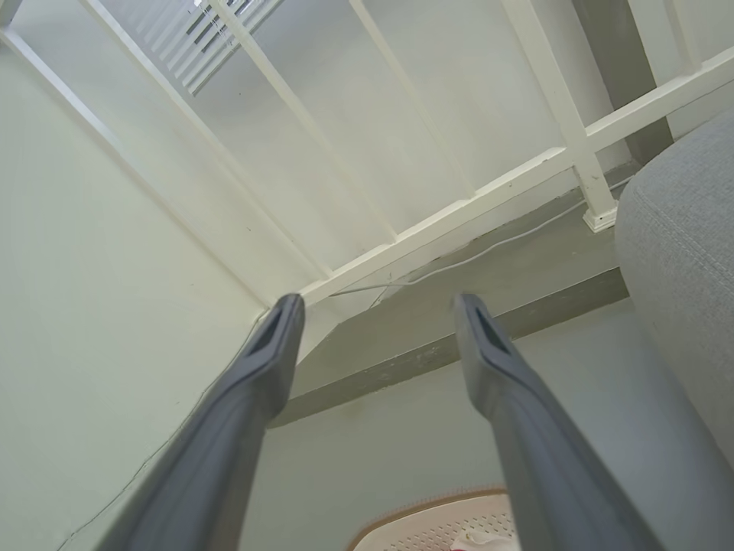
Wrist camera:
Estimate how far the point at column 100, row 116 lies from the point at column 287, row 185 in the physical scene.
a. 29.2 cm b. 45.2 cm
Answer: b
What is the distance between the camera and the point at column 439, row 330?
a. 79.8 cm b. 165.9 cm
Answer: a
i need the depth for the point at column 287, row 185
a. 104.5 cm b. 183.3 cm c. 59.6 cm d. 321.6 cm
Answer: a
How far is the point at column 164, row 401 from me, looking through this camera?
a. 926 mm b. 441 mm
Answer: a
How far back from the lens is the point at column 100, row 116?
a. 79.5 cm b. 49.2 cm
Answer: a
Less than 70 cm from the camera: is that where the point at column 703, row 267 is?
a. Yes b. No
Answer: a
